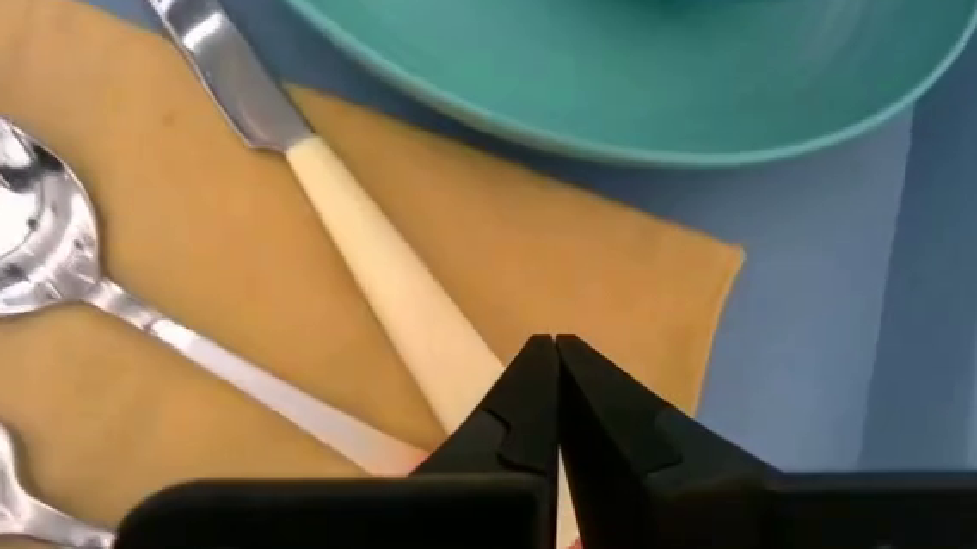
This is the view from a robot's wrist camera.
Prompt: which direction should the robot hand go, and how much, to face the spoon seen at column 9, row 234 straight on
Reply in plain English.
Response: The planar move that aligns the end effector with the spoon seen at column 9, row 234 is 11.2 centimeters left and 2.0 centimeters up.

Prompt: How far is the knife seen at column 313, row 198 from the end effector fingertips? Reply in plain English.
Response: The straight-line distance between the gripper tips and the knife seen at column 313, row 198 is 6.3 centimeters.

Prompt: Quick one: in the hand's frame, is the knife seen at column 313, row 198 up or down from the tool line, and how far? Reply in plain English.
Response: The gripper's vertical error to the knife seen at column 313, row 198, expressed in its own frame, is 2.4 centimeters up.

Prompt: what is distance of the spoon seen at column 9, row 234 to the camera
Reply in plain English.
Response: Looking through the camera, the spoon seen at column 9, row 234 is about 11.5 centimeters away.

